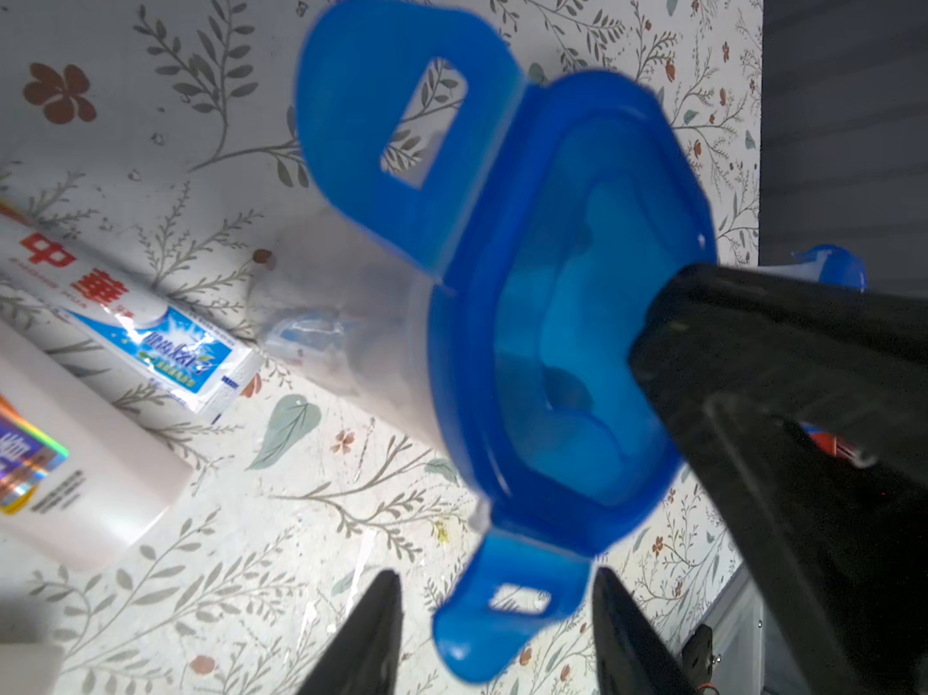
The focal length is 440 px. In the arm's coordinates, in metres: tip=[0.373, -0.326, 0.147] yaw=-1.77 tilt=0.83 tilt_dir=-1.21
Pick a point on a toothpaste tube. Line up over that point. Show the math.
Toothpaste tube: pixel (177, 349)
Spot straight below the gripper: (291, 455)
Offset right in the image ≈ -0.040 m
Offset up in the image ≈ 0.045 m
Image right, in the arm's axes = (cos(yaw), sin(yaw)) = (cos(-1.77), sin(-1.77)) = (-0.198, -0.980)
Image up, in the arm's axes = (-sin(yaw), cos(yaw)) = (0.980, -0.198)
Move = offset right * image right + offset up * image up = -0.040 * (-0.198, -0.980) + 0.045 * (0.980, -0.198) = (0.052, 0.030) m
Target = tip + move = (0.373, -0.326) + (0.052, 0.030) = (0.425, -0.296) m
Length of the move = sqrt(0.052^2 + 0.030^2) = 0.060 m
Lined up before the move (within 0.02 m)? 0.060 >= 0.02, so no
